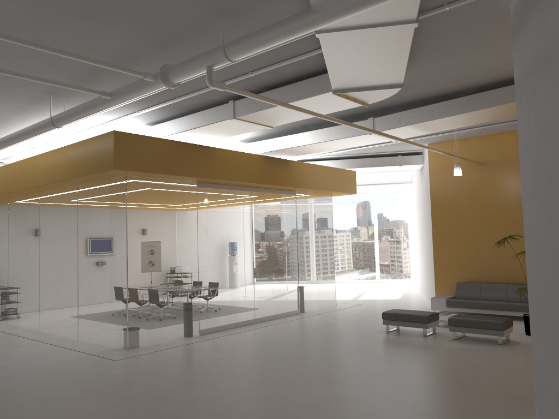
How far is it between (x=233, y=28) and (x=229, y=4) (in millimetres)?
599

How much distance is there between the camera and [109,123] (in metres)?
9.94

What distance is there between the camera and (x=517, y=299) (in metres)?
11.3

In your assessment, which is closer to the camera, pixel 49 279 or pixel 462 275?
pixel 49 279

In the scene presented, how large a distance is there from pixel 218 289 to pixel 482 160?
24.3 feet

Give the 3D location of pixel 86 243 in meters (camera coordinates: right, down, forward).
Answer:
(-4.01, 0.71, 10.06)

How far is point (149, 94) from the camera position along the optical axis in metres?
8.05

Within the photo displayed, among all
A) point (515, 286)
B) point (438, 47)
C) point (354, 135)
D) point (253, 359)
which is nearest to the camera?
point (438, 47)

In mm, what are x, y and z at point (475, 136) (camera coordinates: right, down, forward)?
(5051, -1895, 12494)

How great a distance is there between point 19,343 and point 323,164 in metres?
9.40

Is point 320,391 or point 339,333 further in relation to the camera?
point 339,333

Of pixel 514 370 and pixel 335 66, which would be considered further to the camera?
pixel 514 370

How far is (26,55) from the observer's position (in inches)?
252

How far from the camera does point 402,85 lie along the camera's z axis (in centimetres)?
687

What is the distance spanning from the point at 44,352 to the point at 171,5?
7013 mm

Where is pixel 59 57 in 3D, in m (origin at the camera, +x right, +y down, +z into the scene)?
(-2.95, -2.04, 6.50)

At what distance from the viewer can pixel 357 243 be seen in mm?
21532

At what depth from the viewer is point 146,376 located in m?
7.22

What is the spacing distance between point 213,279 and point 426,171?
711 cm

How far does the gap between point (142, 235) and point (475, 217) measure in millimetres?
8317

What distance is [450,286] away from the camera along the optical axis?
12855mm

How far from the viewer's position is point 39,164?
1043 centimetres

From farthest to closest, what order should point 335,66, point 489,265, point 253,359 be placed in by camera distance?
1. point 489,265
2. point 253,359
3. point 335,66
